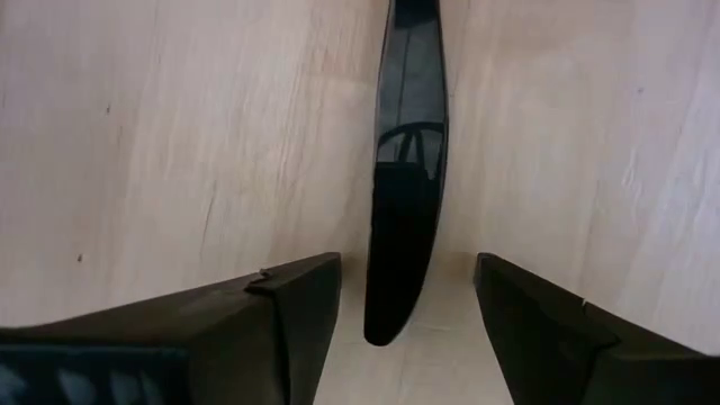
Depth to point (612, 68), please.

107 mm.

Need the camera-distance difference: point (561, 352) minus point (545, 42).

-41 mm.

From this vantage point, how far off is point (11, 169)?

108 mm.

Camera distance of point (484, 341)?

106 mm.

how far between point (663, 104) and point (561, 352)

87 mm.

